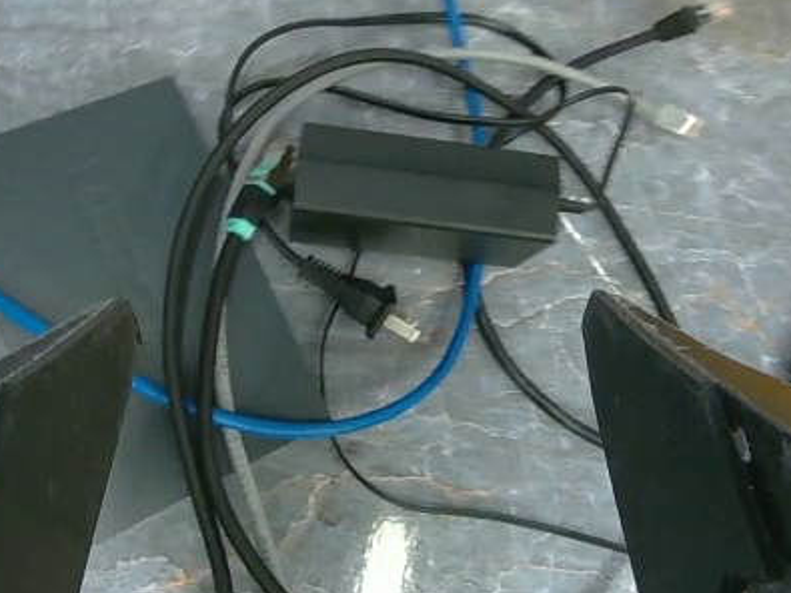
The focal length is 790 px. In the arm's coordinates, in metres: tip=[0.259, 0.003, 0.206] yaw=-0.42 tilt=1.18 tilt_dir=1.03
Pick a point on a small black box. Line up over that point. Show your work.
Small black box: at (371, 191)
Spot straight below the gripper: (247, 388)
Gap right in the image ≈ 0.039 m
Gap up in the image ≈ 0.071 m
Image right, in the arm's axes = (cos(yaw), sin(yaw)) = (cos(-0.42), sin(-0.42)) = (0.913, -0.408)
Image up, in the arm's axes = (-sin(yaw), cos(yaw)) = (0.408, 0.913)
Move = gap right * image right + gap up * image up = 0.039 * (0.913, -0.408) + 0.071 * (0.408, 0.913) = (0.065, 0.049) m
Target = tip + move = (0.259, 0.003) + (0.065, 0.049) = (0.324, 0.052) m
Distance to move = sqrt(0.065^2 + 0.049^2) = 0.081 m
Lined up already (within 0.02 m)? 0.081 >= 0.02, so no
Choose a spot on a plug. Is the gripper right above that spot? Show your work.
Plug: at (367, 301)
Spot straight below the gripper: (247, 388)
Gap right in the image ≈ 0.048 m
Gap up in the image ≈ 0.037 m
Image right, in the arm's axes = (cos(yaw), sin(yaw)) = (cos(-0.42), sin(-0.42)) = (0.913, -0.408)
Image up, in the arm's axes = (-sin(yaw), cos(yaw)) = (0.408, 0.913)
Move = gap right * image right + gap up * image up = 0.048 * (0.913, -0.408) + 0.037 * (0.408, 0.913) = (0.059, 0.014) m
Target = tip + move = (0.259, 0.003) + (0.059, 0.014) = (0.318, 0.017) m
Distance to move = sqrt(0.059^2 + 0.014^2) = 0.061 m
Lined up (within 0.02 m)? 0.061 >= 0.02, so no
